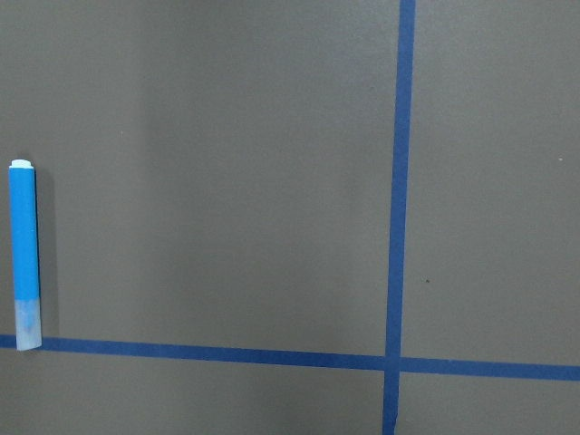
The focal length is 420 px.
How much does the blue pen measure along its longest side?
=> About 0.135 m.
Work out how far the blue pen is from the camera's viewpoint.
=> About 0.290 m.
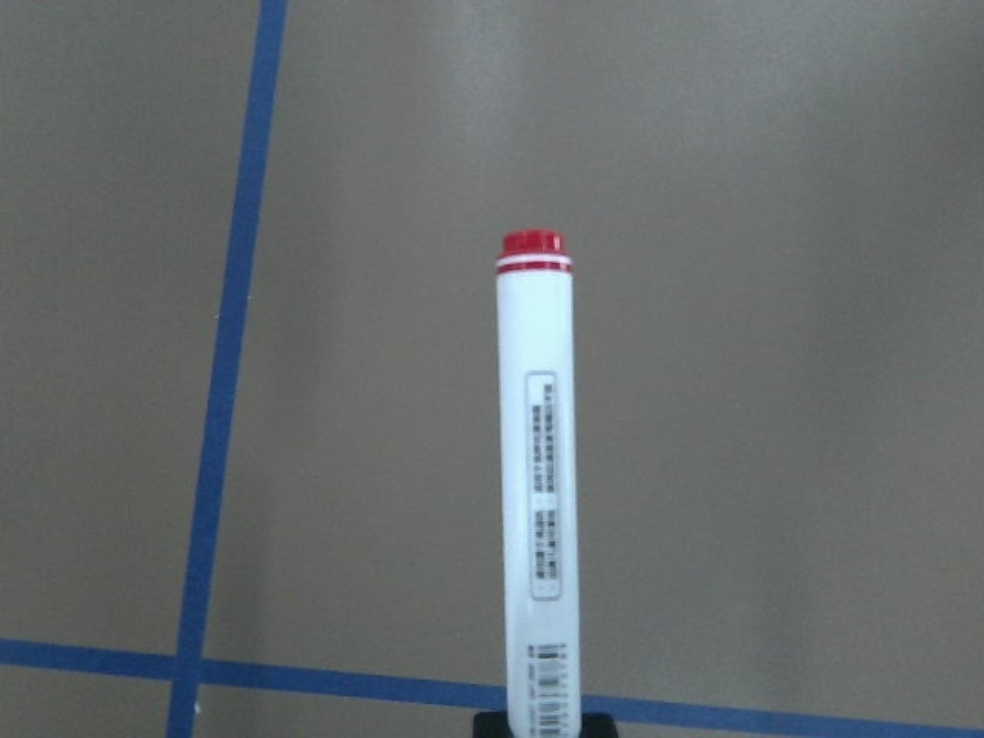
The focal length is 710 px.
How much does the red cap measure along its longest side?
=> About 0.012 m.
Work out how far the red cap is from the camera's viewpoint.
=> About 0.134 m.
